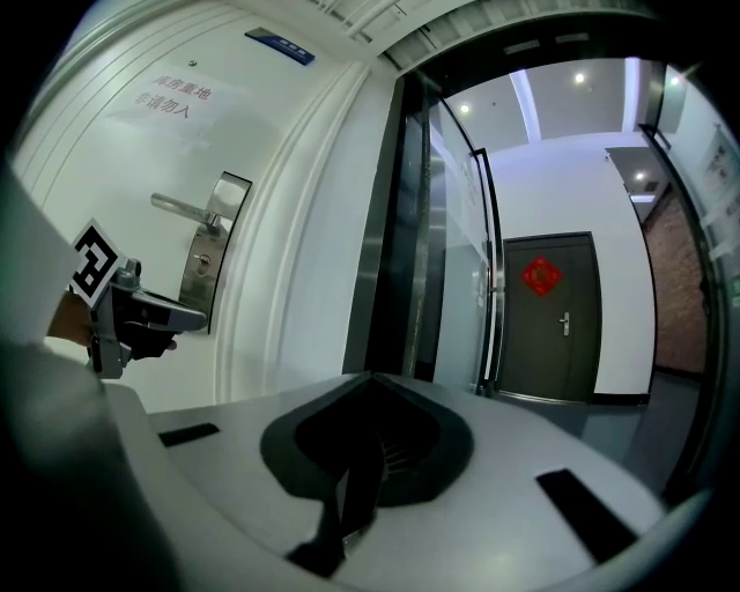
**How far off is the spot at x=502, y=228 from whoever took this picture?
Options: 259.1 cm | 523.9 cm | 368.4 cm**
259.1 cm

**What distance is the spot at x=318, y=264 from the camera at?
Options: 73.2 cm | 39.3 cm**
39.3 cm

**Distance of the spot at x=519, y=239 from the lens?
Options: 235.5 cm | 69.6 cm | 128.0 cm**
235.5 cm

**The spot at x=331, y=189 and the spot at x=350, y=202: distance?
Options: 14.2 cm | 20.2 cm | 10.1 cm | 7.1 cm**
7.1 cm

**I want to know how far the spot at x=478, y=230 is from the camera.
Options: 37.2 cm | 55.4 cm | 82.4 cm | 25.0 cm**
82.4 cm

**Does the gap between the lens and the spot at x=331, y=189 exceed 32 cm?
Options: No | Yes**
Yes

